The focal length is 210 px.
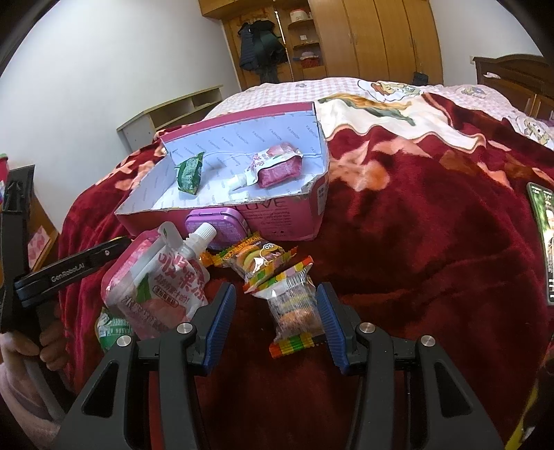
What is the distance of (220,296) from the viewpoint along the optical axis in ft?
0.326

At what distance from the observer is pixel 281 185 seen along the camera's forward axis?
0.861ft

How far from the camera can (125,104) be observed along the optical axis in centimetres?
118.2

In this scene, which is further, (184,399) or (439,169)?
(439,169)

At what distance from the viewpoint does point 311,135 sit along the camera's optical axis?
27.3 centimetres

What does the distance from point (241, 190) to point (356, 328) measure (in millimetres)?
236

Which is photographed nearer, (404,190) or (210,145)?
(404,190)

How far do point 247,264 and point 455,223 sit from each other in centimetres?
16.2

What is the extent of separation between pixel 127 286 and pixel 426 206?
22.5cm

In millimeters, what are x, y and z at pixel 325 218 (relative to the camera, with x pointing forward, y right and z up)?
(209, 48, 14)

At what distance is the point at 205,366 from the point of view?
61mm

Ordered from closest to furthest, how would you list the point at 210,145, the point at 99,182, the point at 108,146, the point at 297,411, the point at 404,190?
the point at 297,411, the point at 404,190, the point at 210,145, the point at 99,182, the point at 108,146

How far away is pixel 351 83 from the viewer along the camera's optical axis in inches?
27.98

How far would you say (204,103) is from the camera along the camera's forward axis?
1818 mm

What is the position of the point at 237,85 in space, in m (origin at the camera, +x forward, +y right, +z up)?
(2.831, -0.657, 2.418)

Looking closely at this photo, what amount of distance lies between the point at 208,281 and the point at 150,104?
82.08 inches

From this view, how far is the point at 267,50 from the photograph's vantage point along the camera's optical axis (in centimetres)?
219.6

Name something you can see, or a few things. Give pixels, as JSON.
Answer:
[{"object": "clear candy bag", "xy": [294, 308]}, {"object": "phone", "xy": [544, 242]}]
